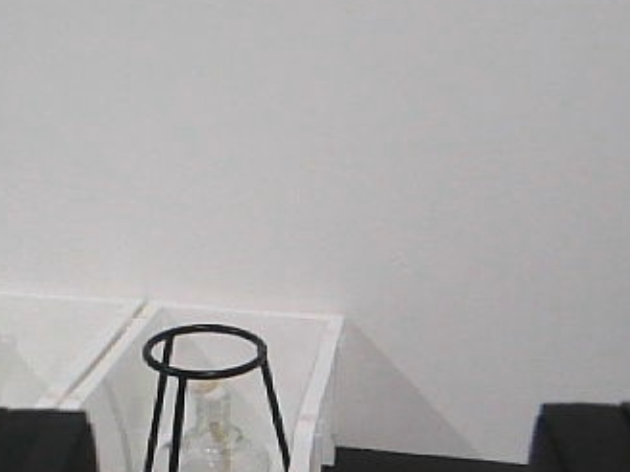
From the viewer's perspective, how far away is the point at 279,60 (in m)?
0.690

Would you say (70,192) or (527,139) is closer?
(527,139)

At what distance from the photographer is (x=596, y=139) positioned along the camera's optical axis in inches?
26.76

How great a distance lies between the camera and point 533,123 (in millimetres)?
682

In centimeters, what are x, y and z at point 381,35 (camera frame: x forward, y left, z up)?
(67.6, -4.7, 14.4)

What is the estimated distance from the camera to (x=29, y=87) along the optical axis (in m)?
0.716

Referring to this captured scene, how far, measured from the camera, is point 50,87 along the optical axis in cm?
71.5

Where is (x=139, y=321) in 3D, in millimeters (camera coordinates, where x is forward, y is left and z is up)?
(713, 132, -64)

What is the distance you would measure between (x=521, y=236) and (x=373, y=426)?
0.194 meters

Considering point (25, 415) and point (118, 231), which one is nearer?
point (25, 415)

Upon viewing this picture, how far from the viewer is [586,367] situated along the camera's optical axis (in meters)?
0.727

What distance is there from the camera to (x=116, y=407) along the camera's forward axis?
0.642 m

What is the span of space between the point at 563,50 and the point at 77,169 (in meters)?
0.372

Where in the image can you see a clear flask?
(204, 465)

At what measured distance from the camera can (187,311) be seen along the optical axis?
0.744 meters

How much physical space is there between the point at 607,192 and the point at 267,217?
251 millimetres

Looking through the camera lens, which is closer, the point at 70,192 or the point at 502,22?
the point at 502,22

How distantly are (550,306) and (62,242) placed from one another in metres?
0.381
